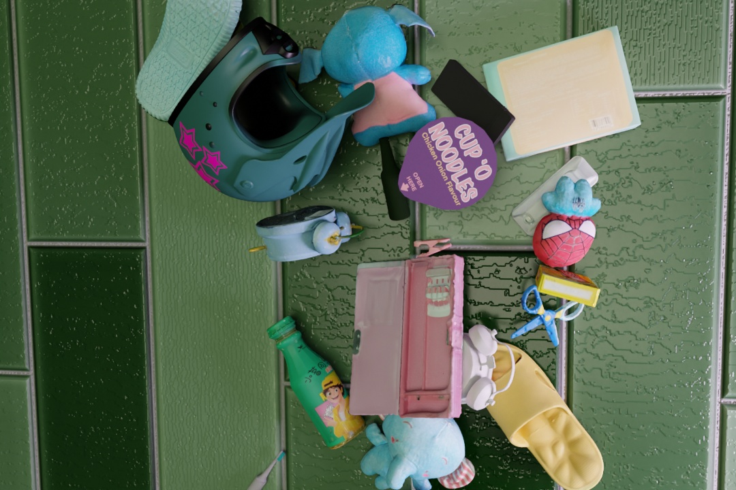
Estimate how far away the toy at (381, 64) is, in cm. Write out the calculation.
Edge pixels: (367, 6), (367, 146)
Actual size ≈ 20.4 cm
Size in pixels = 146 - 6 = 140 px
Focal length ≈ 630 px
Depth = focal length * actual size / size in pixels = 630 * 20.4 / 140 = 91.8 cm
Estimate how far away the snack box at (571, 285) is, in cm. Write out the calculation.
Edge pixels: (536, 276), (599, 294)
Actual size ≈ 9.0 cm
Size in pixels = sqrt((599 - 536)^2 + (294 - 276)^2) = 66 px
Depth = focal length * actual size / size in pixels = 630 * 9.0 / 66 = 85.9 cm
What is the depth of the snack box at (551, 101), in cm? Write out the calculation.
Edge pixels: (488, 90), (624, 55)
Actual size ≈ 20.0 cm
Size in pixels = sqrt((624 - 488)^2 + (90 - 55)^2) = 140 px
Depth = focal length * actual size / size in pixels = 630 * 20.0 / 140 = 90.0 cm
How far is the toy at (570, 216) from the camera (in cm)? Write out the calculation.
Edge pixels: (579, 179), (558, 267)
Actual size ≈ 12.9 cm
Size in pixels = sqrt((579 - 558)^2 + (267 - 179)^2) = 90 px
Depth = focal length * actual size / size in pixels = 630 * 12.9 / 90 = 90.3 cm
